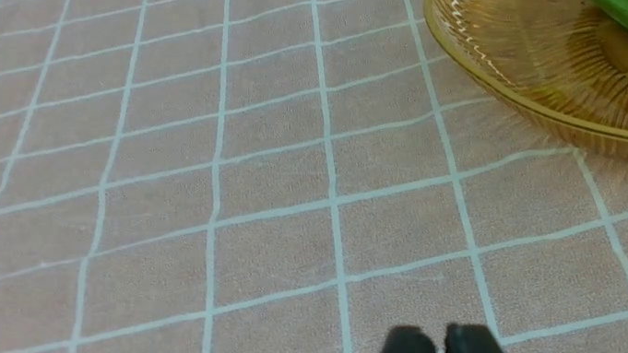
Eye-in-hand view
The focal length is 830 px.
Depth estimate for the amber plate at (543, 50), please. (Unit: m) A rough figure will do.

0.36 m.

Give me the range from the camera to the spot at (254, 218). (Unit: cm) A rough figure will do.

33 cm.

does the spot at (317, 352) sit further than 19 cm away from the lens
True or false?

True.

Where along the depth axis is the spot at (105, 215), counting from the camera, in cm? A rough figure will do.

35 cm.

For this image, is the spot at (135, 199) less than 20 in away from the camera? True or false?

True.

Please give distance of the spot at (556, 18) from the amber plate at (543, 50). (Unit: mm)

24 mm.

